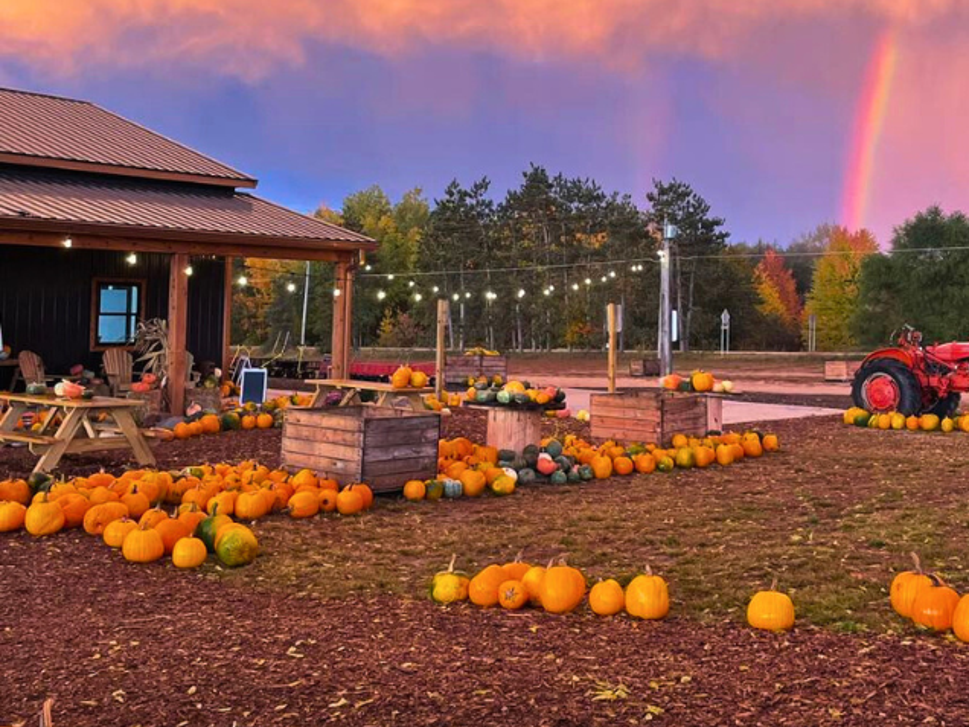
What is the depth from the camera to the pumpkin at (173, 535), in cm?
604.7
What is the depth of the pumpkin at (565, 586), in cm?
473.4
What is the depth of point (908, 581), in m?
4.578
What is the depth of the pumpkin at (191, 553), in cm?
575.0
